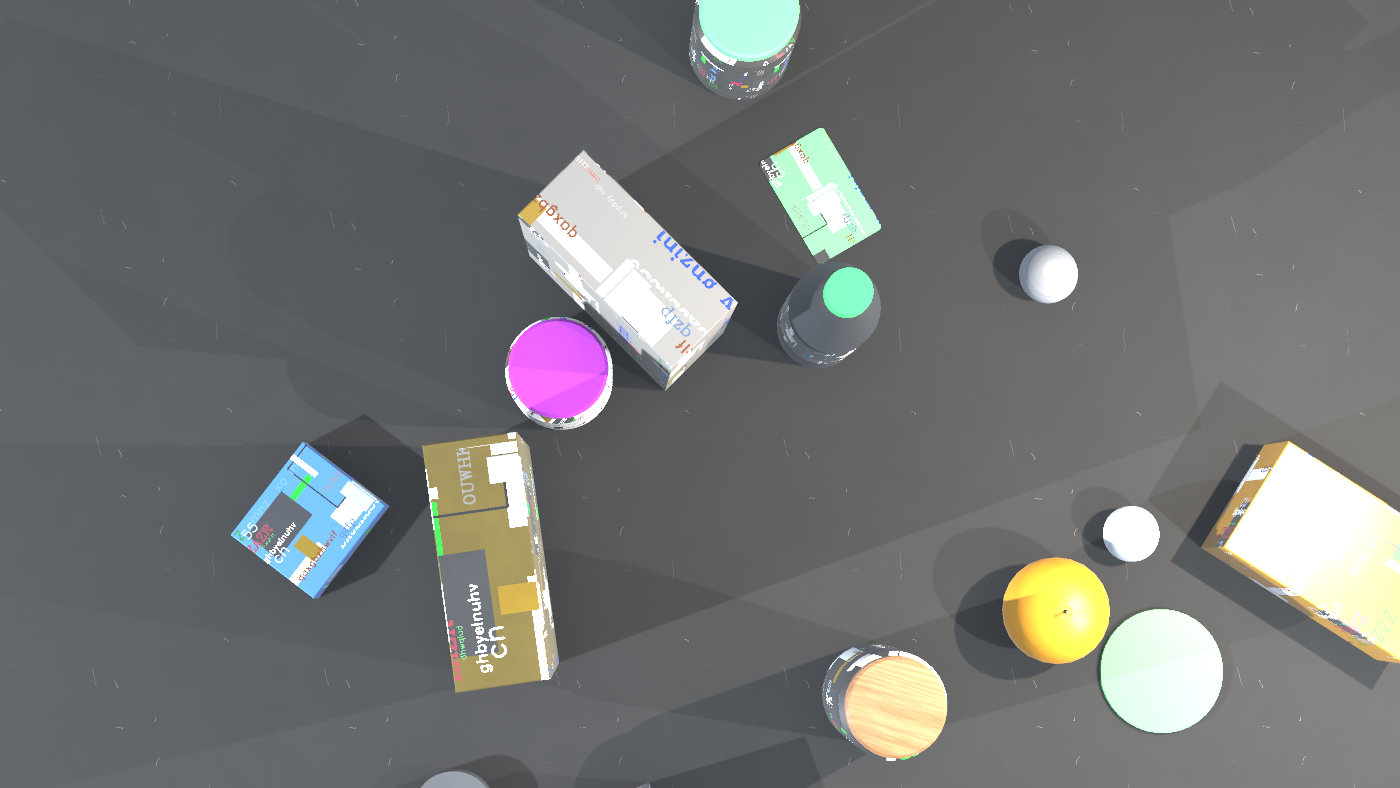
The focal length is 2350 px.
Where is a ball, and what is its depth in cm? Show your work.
Position in the image: (1131, 533)
Edges: (1103, 534), (1158, 534)
Span in the image = 1158 - 1103 = 55 px
Physical span ≈ 3.8 cm
Depth = focal length * physical span / span in the image = 2350 * 3.8 / 55 = 162.4 cm
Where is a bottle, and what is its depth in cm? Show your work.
Position in the image: (828, 314)
Edges: (797, 284), (858, 345)
Span in the image = sqrt((858 - 797)^2 + (345 - 284)^2) = 86 px
Physical span ≈ 5.7 cm
Depth = focal length * physical span / span in the image = 2350 * 5.7 / 86 = 155.8 cm
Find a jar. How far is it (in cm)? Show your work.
Position in the image: (885, 701)
Edges: (851, 741), (919, 658)
Span in the image = sqrt((919 - 851)^2 + (741 - 658)^2) = 107 px
Physical span ≈ 7.0 cm
Depth = focal length * physical span / span in the image = 2350 * 7.0 / 107 = 153.7 cm
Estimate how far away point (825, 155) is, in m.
1.705
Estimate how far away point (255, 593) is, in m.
1.671
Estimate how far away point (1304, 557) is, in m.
1.634
